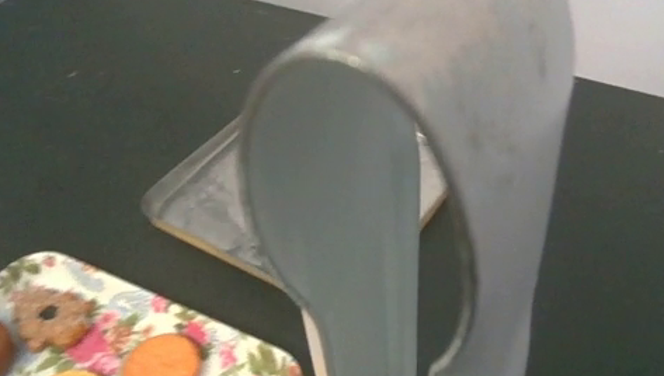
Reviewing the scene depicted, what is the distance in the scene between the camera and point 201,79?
1.880 ft

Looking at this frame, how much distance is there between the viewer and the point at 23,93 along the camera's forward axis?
0.577m

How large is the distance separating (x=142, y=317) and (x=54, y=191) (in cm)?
15.3

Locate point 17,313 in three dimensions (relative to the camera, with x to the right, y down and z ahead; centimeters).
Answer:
(-18.3, 7.4, 38.1)

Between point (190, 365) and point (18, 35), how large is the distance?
46.8cm

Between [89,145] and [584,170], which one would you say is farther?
[89,145]

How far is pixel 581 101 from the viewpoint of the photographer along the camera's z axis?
1.650ft

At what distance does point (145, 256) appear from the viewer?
42.1 cm

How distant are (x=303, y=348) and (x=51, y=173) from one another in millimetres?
261

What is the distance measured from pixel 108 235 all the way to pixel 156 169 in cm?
6.8

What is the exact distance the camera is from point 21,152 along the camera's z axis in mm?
514

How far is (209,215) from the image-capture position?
17.28 inches

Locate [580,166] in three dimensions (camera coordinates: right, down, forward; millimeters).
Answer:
(190, -17, 445)

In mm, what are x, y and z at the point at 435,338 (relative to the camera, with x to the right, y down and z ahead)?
(61, 88, 352)

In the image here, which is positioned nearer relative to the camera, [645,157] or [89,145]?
[645,157]

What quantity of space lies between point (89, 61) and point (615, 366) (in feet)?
1.741

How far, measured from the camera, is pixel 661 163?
440mm

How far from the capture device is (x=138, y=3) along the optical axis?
27.31 inches

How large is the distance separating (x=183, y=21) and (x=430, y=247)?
0.397 metres

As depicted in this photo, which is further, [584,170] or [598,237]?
[584,170]

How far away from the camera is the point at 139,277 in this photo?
408 millimetres

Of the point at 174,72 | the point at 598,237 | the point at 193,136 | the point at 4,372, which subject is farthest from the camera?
the point at 174,72

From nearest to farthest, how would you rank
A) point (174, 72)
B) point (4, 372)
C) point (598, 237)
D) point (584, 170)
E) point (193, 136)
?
1. point (4, 372)
2. point (598, 237)
3. point (584, 170)
4. point (193, 136)
5. point (174, 72)
